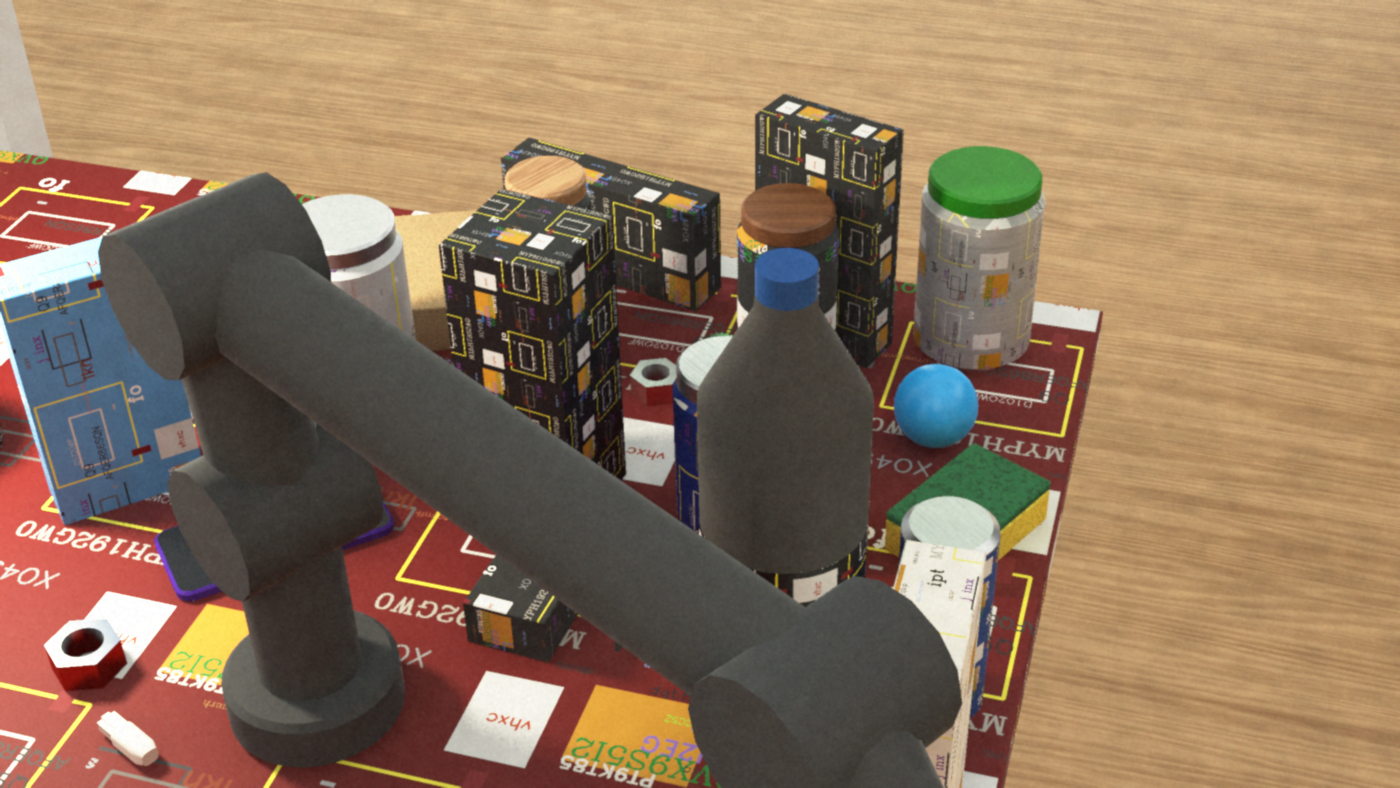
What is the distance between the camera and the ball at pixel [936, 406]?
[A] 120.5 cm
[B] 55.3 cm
A

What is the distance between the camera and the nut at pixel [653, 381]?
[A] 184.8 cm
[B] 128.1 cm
B

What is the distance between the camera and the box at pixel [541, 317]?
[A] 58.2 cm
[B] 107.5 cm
B

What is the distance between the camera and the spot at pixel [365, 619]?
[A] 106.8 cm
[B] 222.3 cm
A

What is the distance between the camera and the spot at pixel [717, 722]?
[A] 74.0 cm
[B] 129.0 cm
A

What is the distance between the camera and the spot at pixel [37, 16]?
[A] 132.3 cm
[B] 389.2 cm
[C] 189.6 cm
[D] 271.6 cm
B

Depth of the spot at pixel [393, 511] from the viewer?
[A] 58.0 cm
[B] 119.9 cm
B

